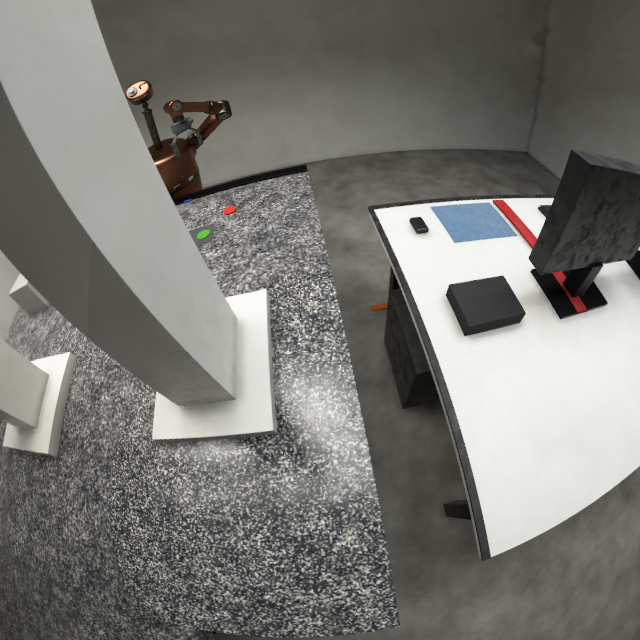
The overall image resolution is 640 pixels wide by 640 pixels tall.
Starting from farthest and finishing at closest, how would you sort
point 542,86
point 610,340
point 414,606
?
point 542,86 → point 414,606 → point 610,340

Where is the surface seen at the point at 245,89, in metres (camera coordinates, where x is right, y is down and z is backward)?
(-0.806, -2.494, -2.448)

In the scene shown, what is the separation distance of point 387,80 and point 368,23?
736mm

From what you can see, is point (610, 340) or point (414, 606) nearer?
point (610, 340)

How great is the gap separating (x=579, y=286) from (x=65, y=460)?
206.5 cm

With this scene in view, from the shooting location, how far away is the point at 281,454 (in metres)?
0.708

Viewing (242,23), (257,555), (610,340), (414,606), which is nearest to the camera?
(257,555)

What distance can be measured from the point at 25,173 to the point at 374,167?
3.425 meters

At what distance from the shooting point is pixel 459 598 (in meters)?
0.876

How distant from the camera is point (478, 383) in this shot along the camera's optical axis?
2.617 ft

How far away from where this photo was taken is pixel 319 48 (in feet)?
7.096

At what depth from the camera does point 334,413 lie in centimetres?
75.6

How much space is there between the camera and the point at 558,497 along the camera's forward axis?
0.544 m

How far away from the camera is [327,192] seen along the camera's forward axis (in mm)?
2836

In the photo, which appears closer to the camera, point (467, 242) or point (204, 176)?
point (467, 242)

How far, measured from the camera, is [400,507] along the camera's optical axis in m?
1.230

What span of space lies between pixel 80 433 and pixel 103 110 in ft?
3.429

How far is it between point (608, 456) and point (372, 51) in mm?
3740

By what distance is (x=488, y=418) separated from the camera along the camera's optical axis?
732 millimetres

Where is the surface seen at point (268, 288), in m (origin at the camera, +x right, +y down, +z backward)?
(-0.184, -0.112, -1.041)

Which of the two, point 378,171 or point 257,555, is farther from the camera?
point 378,171

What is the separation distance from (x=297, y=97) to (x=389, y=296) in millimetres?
2709

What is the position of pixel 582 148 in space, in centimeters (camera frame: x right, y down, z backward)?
(322.4, -210.6, -215.4)
